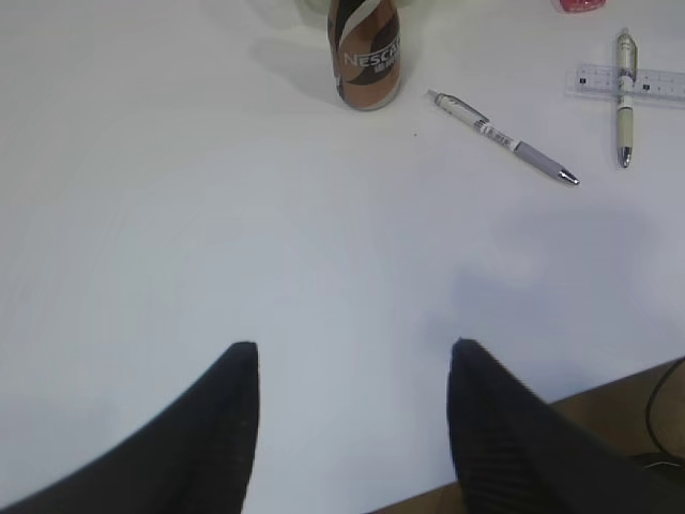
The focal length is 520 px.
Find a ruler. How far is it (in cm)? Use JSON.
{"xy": [659, 86], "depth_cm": 43.9}
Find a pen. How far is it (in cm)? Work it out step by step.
Pixel: (503, 138)
Edges: (429, 91), (578, 184)
Size in pixels = sqrt((578 - 429)**2 + (184 - 91)**2) = 176 px
Actual size ~ 14.9 cm
Distance from the camera = focal length * actual size / size in pixels = 520 * 14.9 / 176 = 44.0 cm
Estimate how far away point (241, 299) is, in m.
0.398
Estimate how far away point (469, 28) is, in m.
0.494
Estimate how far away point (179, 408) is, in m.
0.088
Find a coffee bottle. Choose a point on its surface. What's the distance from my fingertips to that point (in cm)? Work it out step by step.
Where the fingertips would meet: at (353, 378), depth ~ 12.0 cm
Coffee bottle: at (364, 55), depth ~ 40.5 cm
Ahead = object depth - fingertip depth = 40.5 - 12.0 = 28.5 cm
Right of the fingertips ~ 1.4 cm
Down from the fingertips ~ -17.3 cm
Straight-line distance = sqrt(ahead**2 + right**2 + down**2) = sqrt(28.5**2 + 1.4**2 + (-17.3)**2) = 33.4 cm
